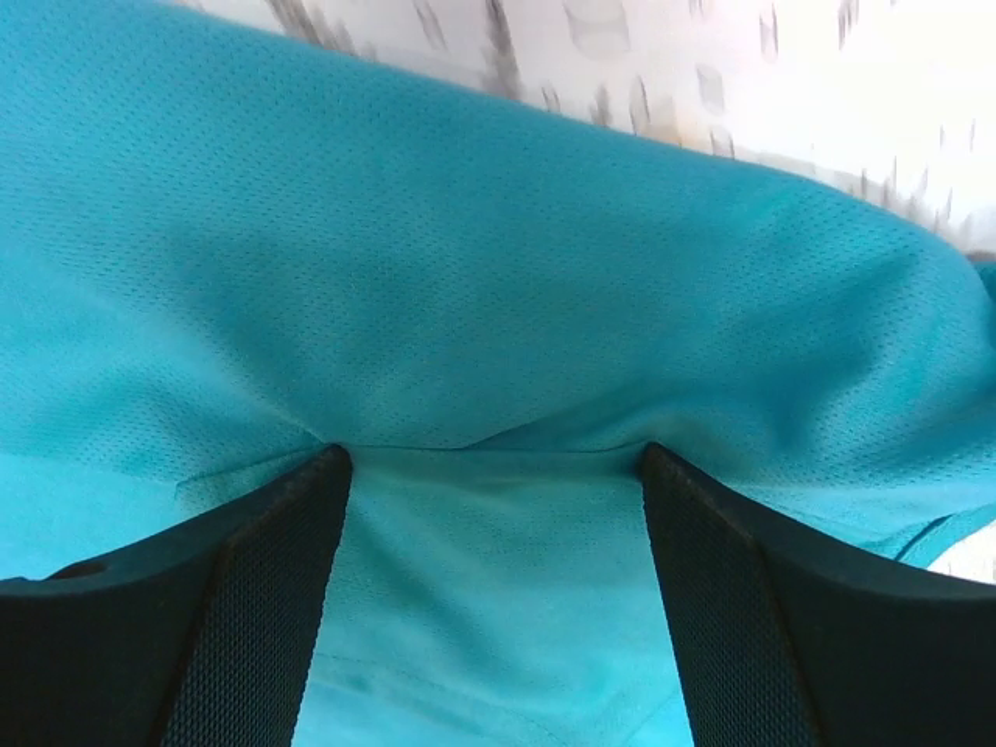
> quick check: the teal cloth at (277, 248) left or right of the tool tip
I'm going with left.
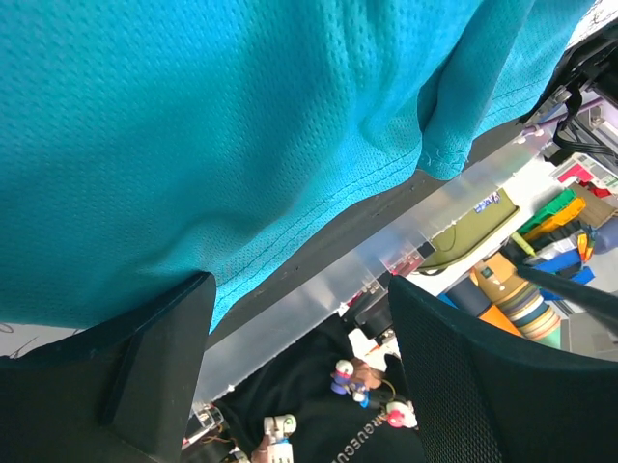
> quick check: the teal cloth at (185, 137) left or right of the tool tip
I'm going with left.
